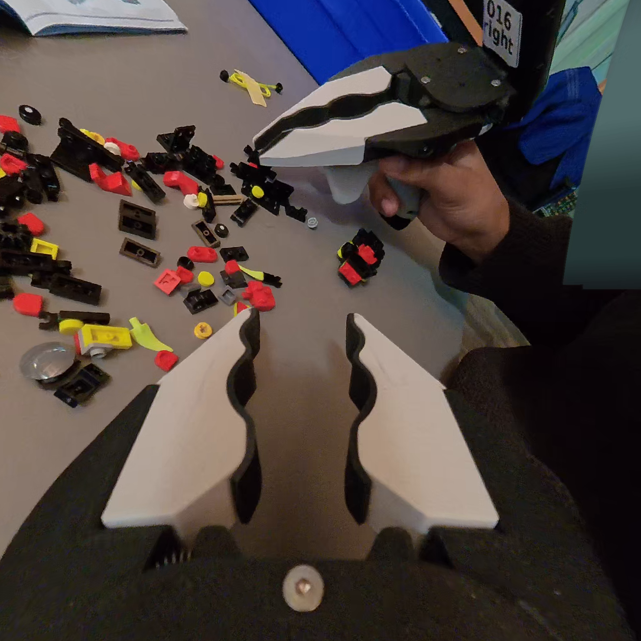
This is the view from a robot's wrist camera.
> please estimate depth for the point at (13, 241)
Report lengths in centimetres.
About 12.5 centimetres from the camera.
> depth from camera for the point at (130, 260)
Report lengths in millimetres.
160 millimetres or so.
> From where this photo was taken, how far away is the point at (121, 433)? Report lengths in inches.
Roughly 3.0 inches.
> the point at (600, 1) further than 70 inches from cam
Yes.
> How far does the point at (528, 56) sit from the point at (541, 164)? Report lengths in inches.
They're about 66.4 inches apart.
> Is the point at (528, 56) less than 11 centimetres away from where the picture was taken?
No.
